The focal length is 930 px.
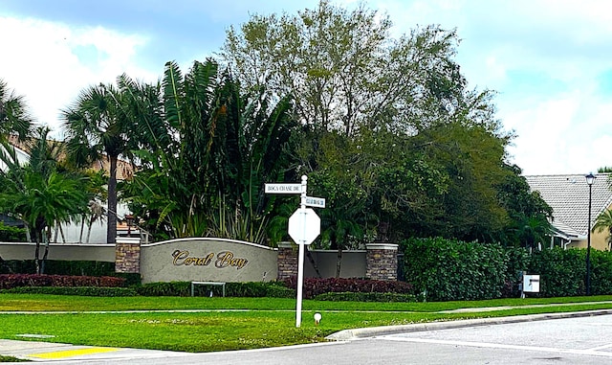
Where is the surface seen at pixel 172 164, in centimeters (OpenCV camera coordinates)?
(-499, -68, 3484)

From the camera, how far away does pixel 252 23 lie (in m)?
35.0

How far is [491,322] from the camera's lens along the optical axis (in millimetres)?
24562

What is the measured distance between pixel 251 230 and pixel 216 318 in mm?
13045

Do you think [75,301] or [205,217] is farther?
[205,217]

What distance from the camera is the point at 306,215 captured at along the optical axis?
19328 mm

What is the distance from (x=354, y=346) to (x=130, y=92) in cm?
2228

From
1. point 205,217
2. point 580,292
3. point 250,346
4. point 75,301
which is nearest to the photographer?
point 250,346

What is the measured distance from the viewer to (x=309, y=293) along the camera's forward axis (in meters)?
32.0

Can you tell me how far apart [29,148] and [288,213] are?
43.6 ft

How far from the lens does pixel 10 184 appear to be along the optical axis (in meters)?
35.2

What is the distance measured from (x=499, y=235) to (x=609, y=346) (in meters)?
22.8

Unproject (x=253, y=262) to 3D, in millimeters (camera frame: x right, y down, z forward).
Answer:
(-1880, 2863, 33594)

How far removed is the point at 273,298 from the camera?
3120 cm

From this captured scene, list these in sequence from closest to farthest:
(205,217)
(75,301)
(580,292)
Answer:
(75,301) < (205,217) < (580,292)

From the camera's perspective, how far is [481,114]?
121 ft

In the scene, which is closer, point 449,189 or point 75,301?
point 75,301

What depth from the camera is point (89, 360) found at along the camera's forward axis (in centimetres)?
1369

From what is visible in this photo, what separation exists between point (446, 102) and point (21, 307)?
1848 centimetres

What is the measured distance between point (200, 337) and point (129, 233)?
2463cm

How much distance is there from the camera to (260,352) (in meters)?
15.5

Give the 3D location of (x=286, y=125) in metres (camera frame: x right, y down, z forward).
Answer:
(-0.73, -2.13, 34.53)

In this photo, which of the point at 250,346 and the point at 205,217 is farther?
the point at 205,217
